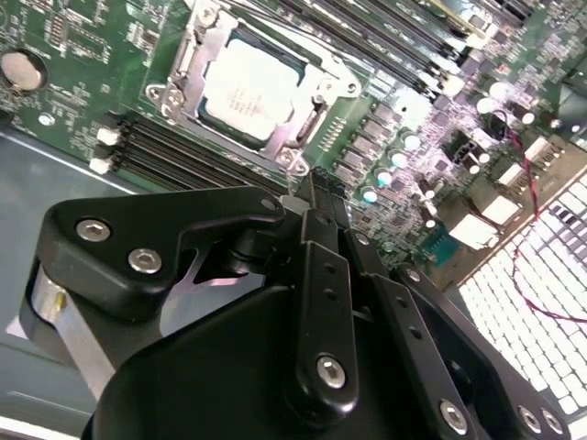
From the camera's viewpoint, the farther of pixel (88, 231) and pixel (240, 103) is pixel (240, 103).
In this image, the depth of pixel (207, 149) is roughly 21.8 centimetres.
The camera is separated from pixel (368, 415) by 6.6 centimetres.
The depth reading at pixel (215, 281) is 10.5 centimetres.
